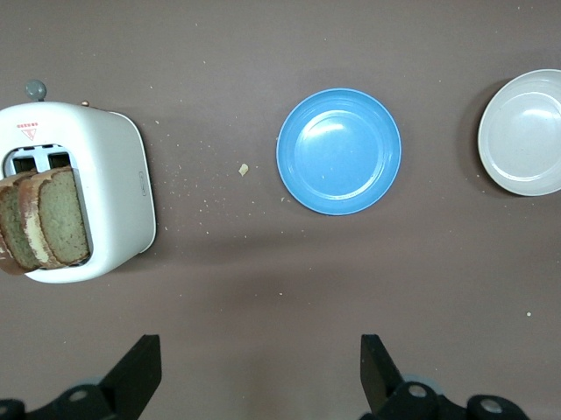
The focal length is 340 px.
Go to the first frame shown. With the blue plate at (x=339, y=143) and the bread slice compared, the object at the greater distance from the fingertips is the blue plate.
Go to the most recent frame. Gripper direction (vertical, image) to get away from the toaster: down.
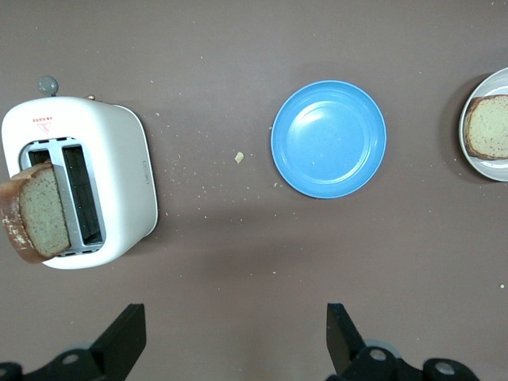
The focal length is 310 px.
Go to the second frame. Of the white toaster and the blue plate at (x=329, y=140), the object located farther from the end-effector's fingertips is the blue plate.
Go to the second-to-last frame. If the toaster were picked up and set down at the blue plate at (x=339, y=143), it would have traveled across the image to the right.
